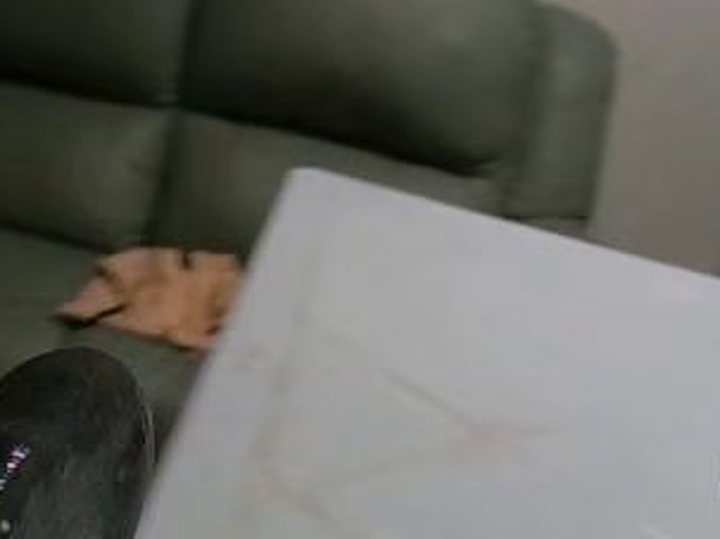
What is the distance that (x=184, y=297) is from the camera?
3.595 ft

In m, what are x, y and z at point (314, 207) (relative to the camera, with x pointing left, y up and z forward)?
(0.037, 0.050, 0.793)

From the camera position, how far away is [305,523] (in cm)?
34.1

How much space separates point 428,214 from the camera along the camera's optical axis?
2.773 ft

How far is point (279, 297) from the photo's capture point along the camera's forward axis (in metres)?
0.533

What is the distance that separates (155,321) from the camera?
1.037 m

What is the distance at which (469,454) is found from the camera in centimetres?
41.6

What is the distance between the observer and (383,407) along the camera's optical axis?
43.9 cm

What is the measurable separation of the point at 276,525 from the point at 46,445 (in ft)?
0.890

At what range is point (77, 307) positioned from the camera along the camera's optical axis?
1.029m

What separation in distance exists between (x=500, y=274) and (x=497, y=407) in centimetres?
31.2

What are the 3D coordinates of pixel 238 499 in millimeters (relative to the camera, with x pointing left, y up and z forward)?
(44, -83, 345)

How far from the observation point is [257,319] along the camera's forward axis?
0.497 meters

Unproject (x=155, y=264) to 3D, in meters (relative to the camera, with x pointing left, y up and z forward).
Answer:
(0.240, 0.005, 1.137)
